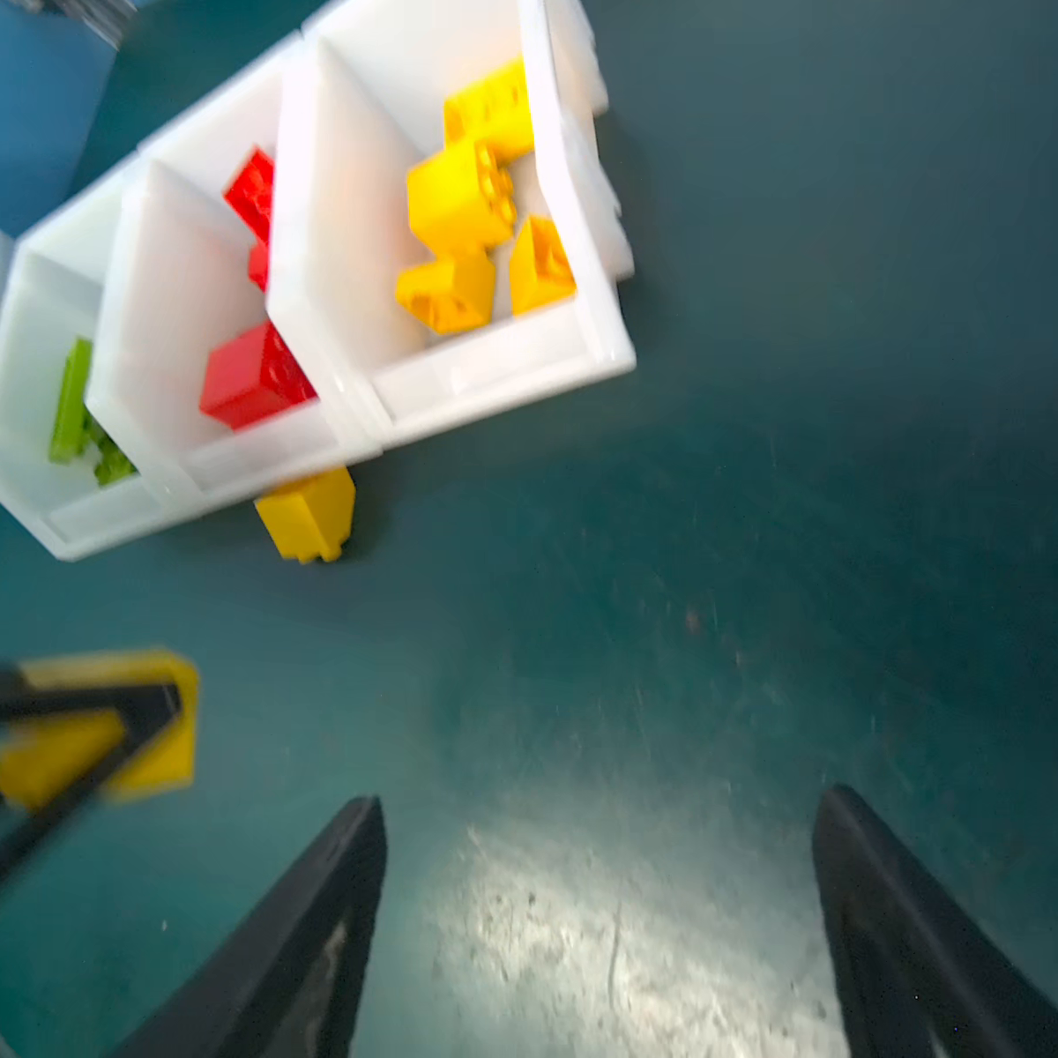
Input: To lose sight of the yellow lego at <305, 512> as quickly as possible by panning, which way should the camera go, left or right?
Output: right
Input: If this photo were flipped upside down, would the red plastic brick at <252, 383> appear below the yellow brick at <458, 185>?
Output: no
Input: Wedging a spacer between the red plastic brick at <252, 383> and the yellow brick at <458, 185>, should it be placed just left or right of the yellow brick at <458, 185> in the image?
Output: left
Input: Moving rightward in the image from the red plastic brick at <252, 383>, is the gripper heading away from or toward the yellow brick at <458, 185>?
Output: toward
Input: Which side, right or left, should the arm veer to deliberately nudge the yellow lego at <305, 512>?
Output: left
